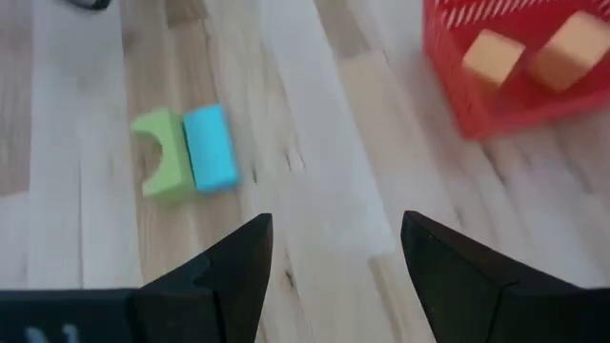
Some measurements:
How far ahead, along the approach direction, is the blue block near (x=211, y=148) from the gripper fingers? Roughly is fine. It's 12cm.
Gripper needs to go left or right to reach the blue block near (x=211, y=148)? Left, that's it.
